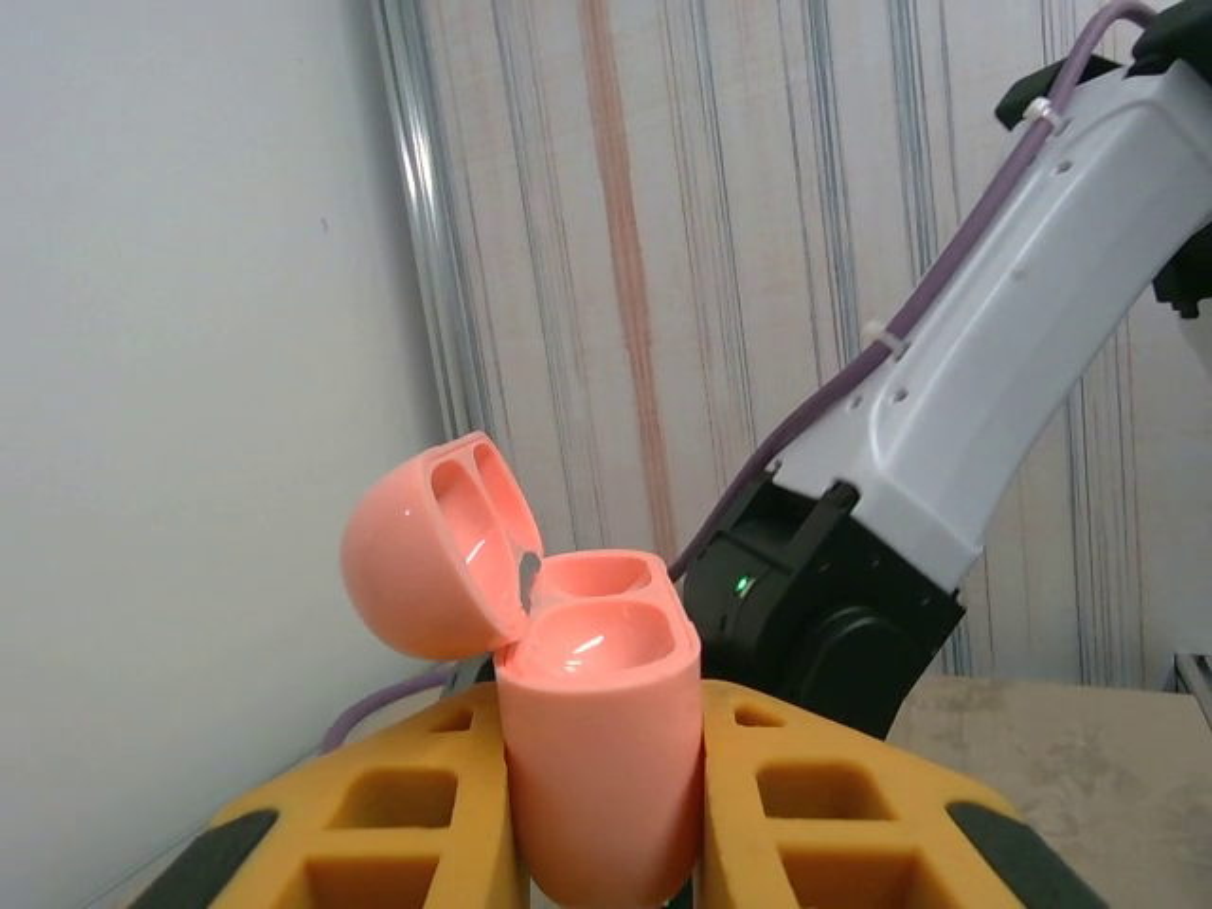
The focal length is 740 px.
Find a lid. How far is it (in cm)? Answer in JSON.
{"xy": [444, 531], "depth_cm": 7.4}
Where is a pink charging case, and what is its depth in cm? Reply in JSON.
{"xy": [629, 777], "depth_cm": 6.9}
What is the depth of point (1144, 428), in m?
0.624
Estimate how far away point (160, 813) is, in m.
0.655
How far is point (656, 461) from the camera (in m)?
0.844
